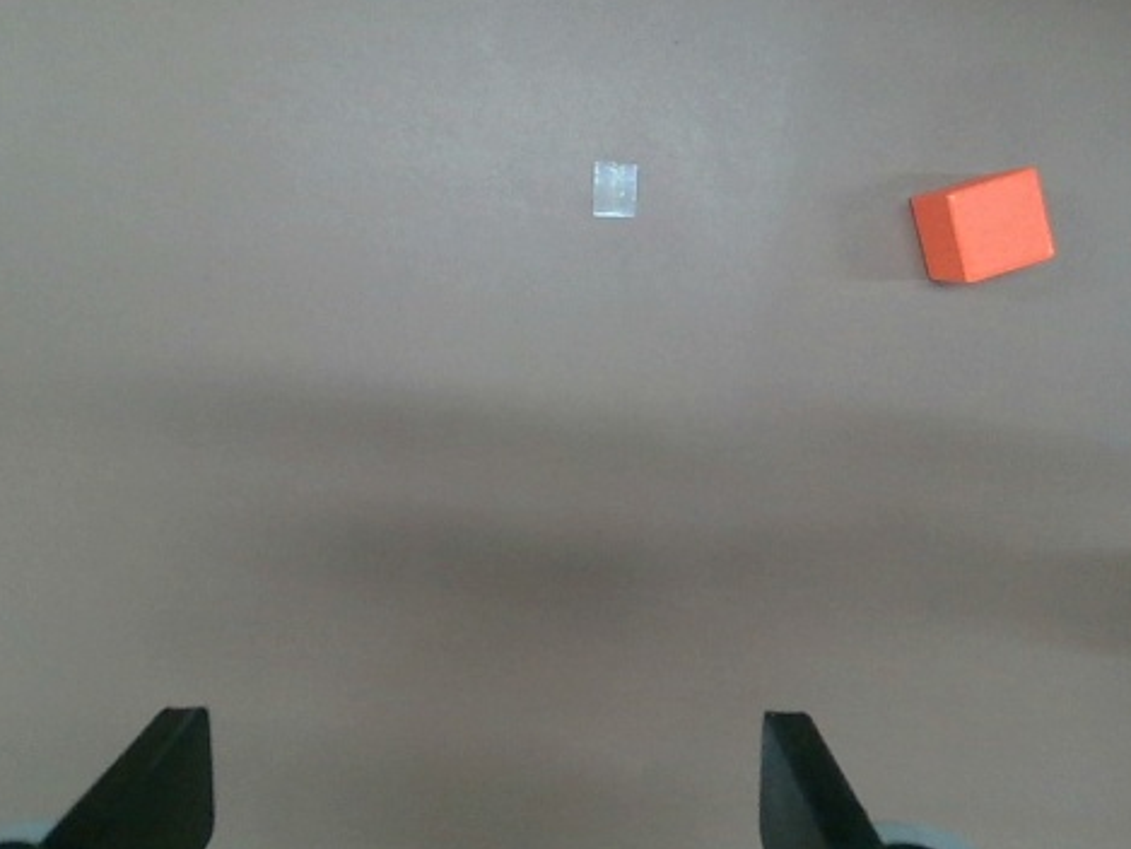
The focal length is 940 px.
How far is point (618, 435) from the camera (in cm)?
54.5
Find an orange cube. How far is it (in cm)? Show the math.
Location: (982, 225)
Opposite edges: (972, 179), (995, 273)
Span in the image = √((995 - 972)² + (273 - 179)²) = 97 px
Actual span ≈ 5.1 cm
Depth = focal length × actual span / span in the image = 940 × 5.1 / 97 = 49.4 cm
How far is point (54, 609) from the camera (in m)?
0.552
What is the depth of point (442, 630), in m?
0.559
